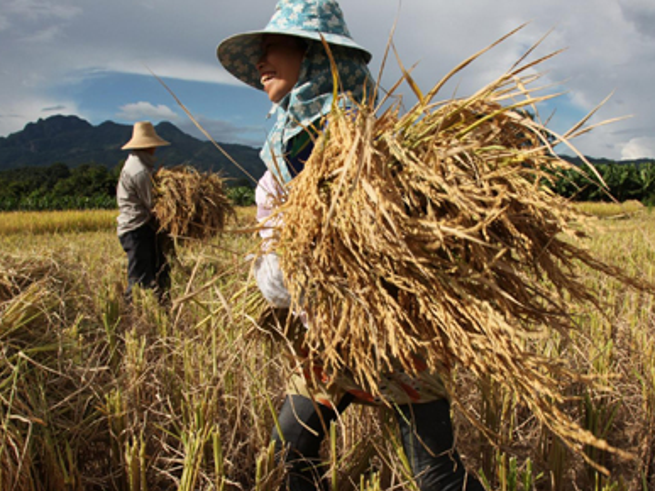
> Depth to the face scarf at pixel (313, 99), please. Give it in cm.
157.0
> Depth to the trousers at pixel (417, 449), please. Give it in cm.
166.4
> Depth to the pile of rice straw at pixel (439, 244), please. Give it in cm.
126.9
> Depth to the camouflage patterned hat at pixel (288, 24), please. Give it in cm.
163.3
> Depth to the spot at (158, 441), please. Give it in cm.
217.0
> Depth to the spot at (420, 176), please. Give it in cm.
130.6
